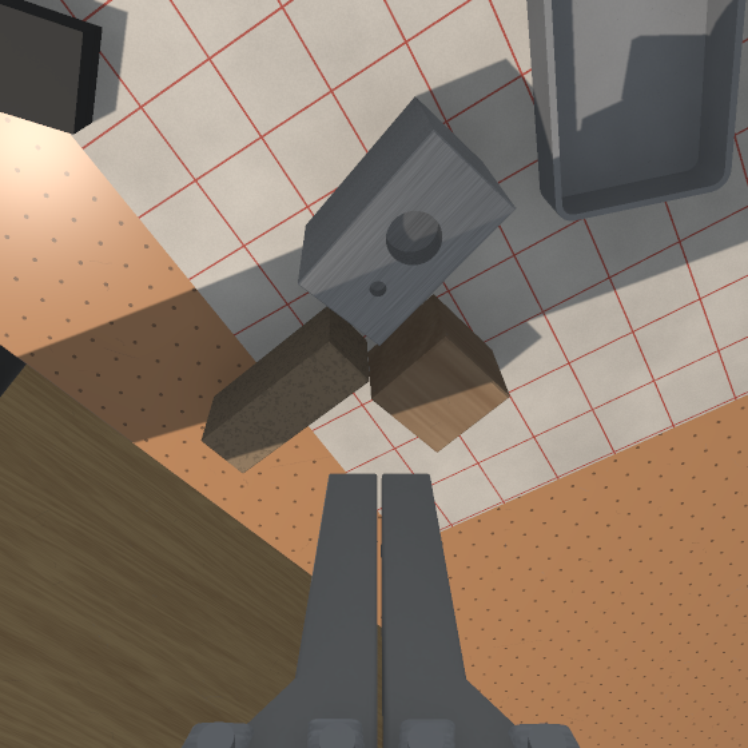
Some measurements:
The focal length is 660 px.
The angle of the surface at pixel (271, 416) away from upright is 90°.
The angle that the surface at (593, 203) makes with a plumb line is 1°.
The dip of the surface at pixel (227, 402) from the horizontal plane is 90°.
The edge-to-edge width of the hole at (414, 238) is 0.8 inches.
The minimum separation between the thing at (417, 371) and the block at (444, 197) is 1.0 inches.
